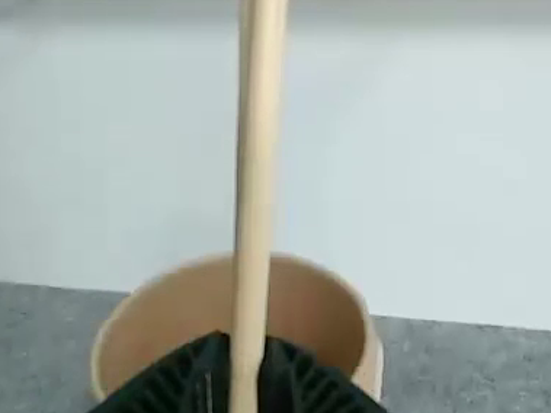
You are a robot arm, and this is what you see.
Give the depth of the surface at (10, 330) relative to the camera. No need to be exact. Reply in plain English. Depth: 0.47 m.
How far away from the viewer does the surface at (106, 263) sit? No need to be exact. Reply in plain English. Roughly 0.50 m.
Compare the depth of the surface at (400, 355) and the surface at (489, 23); which is closer to the camera? Reply in plain English. Going with the surface at (489, 23).
The surface at (57, 393) or the surface at (26, 188), which one's closer? Reply in plain English. Looks like the surface at (57, 393).
What distance separates the surface at (143, 181) from the camera? No need to be exact. Reply in plain English. The surface at (143, 181) sits about 0.46 m away.
